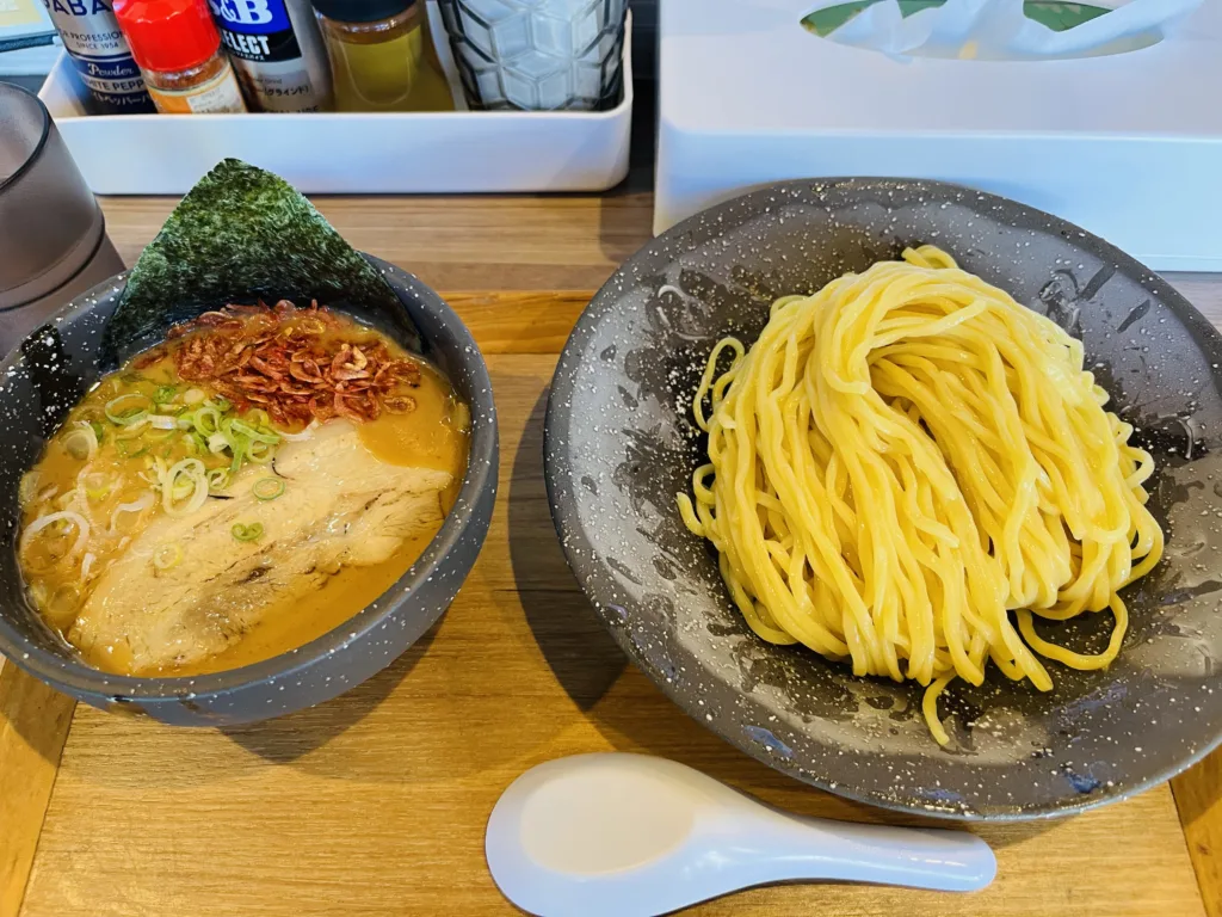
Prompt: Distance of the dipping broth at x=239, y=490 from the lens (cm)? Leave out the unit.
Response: 36.6

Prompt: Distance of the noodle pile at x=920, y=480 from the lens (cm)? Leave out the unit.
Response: 38.5

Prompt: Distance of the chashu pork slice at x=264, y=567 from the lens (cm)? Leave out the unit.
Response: 35.2

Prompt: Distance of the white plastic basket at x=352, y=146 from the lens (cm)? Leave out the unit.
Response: 48.7

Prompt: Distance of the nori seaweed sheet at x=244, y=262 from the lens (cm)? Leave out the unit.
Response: 38.9

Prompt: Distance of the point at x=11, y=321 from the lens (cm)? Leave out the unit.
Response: 42.9

